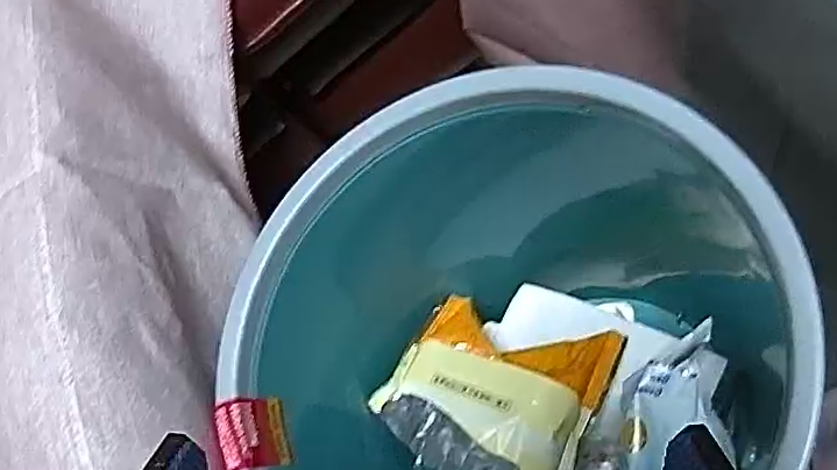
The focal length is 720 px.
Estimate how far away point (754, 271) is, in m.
0.25
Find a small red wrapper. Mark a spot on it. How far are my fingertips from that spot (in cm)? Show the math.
Where the fingertips would meet: at (441, 451), depth: about 12.9 cm
Small red wrapper: at (247, 433), depth: about 28.1 cm
Forward = object depth - fingertip depth = 28.1 - 12.9 = 15.2 cm
Right of the fingertips: about -7.8 cm
Down from the fingertips: about 3.7 cm
Straight-line distance = sqrt(forward^2 + right^2 + down^2) = sqrt(15.2^2 + (-7.8)^2 + 3.7^2) = 17.5 cm
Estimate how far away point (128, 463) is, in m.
0.24
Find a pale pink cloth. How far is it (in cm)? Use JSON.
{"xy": [41, 204], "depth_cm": 29.5}
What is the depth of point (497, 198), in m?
0.35
